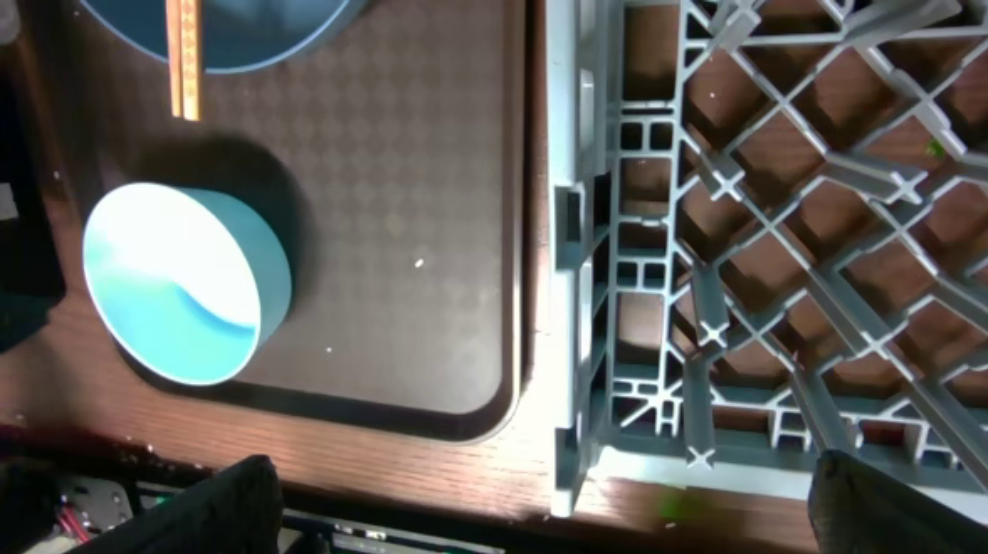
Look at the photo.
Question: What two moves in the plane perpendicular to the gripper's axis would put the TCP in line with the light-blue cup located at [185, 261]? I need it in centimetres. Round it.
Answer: 23 cm to the left and 5 cm down

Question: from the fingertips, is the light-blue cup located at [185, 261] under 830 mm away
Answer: yes

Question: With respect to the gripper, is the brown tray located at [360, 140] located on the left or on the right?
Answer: left

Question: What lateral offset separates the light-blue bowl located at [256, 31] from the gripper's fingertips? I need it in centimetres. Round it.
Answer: 15 cm to the left

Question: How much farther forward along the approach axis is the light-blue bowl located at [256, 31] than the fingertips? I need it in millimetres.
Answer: 246 mm

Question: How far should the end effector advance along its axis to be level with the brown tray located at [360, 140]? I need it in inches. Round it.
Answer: 9 in

